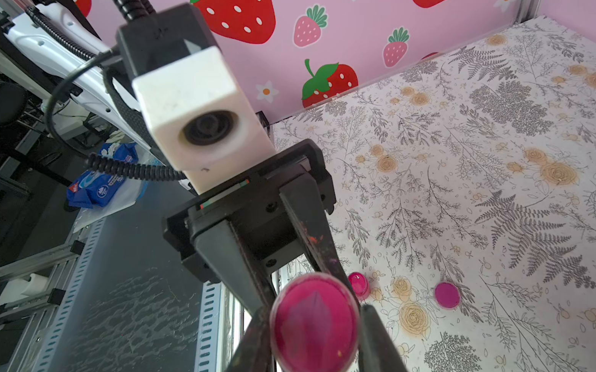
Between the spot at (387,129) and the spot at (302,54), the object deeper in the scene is the spot at (302,54).
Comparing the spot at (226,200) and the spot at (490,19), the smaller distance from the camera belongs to the spot at (226,200).
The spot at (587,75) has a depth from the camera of 41.4 centimetres.
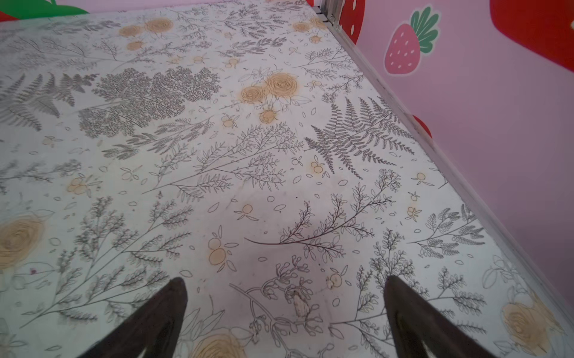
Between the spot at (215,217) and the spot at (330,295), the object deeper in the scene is the spot at (215,217).
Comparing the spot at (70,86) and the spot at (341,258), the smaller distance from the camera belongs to the spot at (341,258).
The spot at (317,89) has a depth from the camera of 29.1 centimetres.
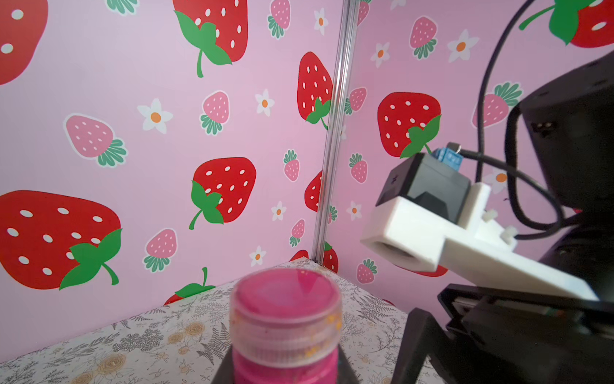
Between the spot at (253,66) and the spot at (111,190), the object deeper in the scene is the spot at (253,66).
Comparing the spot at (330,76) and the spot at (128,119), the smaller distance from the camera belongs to the spot at (128,119).
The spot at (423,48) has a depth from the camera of 66.1 centimetres.
